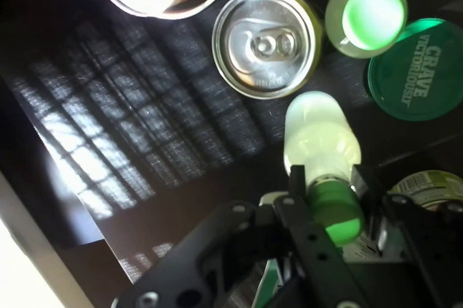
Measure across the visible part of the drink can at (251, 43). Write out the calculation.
Actual size ≈ 5.6 cm
Endpoints: (212, 43), (321, 43)
Size in the image = 321 - 212 = 109 px
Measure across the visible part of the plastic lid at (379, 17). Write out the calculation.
Actual size ≈ 2.4 cm
Endpoints: (342, 17), (404, 17)
Size in the image = 404 - 342 = 62 px
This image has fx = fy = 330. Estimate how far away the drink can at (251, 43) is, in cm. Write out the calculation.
Distance from the camera = focal length × actual size / size in the image = 330 × 5.6 / 109 = 17.0 cm
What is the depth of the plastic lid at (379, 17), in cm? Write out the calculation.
Distance from the camera = focal length × actual size / size in the image = 330 × 2.4 / 62 = 12.8 cm
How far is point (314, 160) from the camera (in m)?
0.17
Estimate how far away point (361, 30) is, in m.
0.14
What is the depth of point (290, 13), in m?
0.16
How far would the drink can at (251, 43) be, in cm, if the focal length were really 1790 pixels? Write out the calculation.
Distance from the camera = focal length × actual size / size in the image = 1790 × 5.6 / 109 = 92.0 cm
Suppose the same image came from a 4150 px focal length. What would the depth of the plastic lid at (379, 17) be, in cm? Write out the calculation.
Distance from the camera = focal length × actual size / size in the image = 4150 × 2.4 / 62 = 160.6 cm
